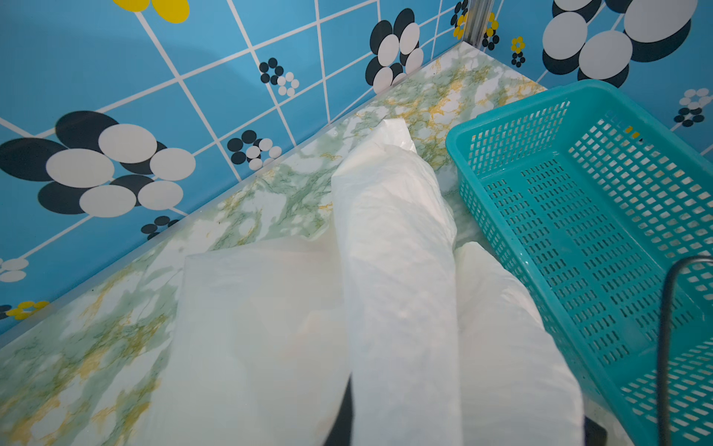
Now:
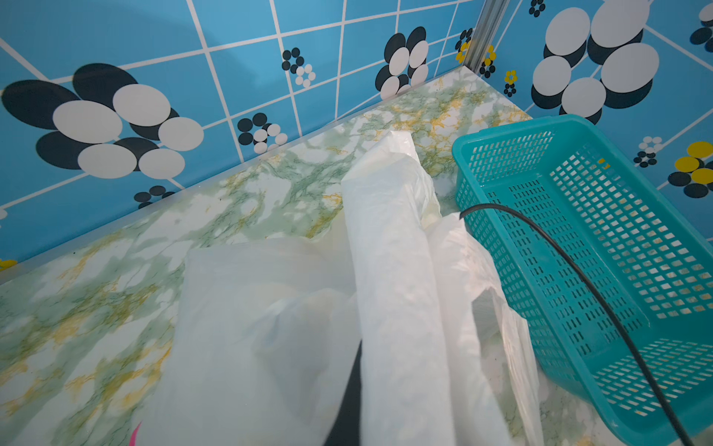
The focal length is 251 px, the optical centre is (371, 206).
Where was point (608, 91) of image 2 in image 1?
[635, 43]
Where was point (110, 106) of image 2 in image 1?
[98, 150]
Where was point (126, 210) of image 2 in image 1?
[136, 243]
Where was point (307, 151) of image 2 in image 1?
[301, 162]
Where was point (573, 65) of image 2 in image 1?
[588, 19]
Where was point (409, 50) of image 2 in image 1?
[398, 36]
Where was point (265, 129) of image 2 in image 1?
[257, 145]
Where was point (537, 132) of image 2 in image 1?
[548, 106]
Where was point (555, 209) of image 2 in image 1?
[578, 190]
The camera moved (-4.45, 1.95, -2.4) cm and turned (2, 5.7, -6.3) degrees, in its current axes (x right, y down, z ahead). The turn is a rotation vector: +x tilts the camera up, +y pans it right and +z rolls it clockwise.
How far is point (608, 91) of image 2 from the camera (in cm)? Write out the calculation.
Match in image 1: (635, 43)
Lens distortion: small, but non-square pixels can throw off triangulation
Estimated depth ~ 48.9 cm
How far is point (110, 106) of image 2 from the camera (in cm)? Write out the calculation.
Match in image 1: (98, 150)
Lens distortion: small
With the camera's turn undone = (98, 150) rotated by (-2, -5.7, 6.3) degrees = (49, 118)
Parallax in x = 49 - 110 = -61 px
Pixels from centre = 49 - 371 = -322 px
Depth = (focal length * move right - pixels from centre * move ahead) / parallax = (251 * (-4.45) - (-322) * (-2.4)) / (-61) = (-1116.95 - 772.8) / (-61) = -1889.75 / (-61) = 31.0 cm
